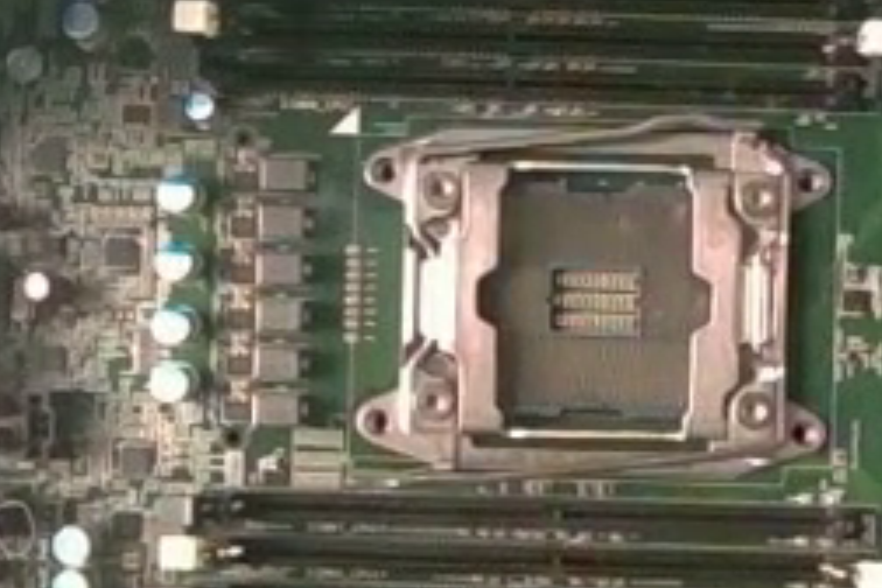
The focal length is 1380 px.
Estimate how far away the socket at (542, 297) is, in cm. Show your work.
True size ≈ 8.5 cm
Edges: (404, 297), (785, 297)
Size in pixels = 785 - 404 = 381 px
Distance from the camera = focal length * true size / size in pixels = 1380 * 8.5 / 381 = 30.8 cm
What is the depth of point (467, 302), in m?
0.303
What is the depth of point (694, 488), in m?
0.309
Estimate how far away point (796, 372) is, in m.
0.310
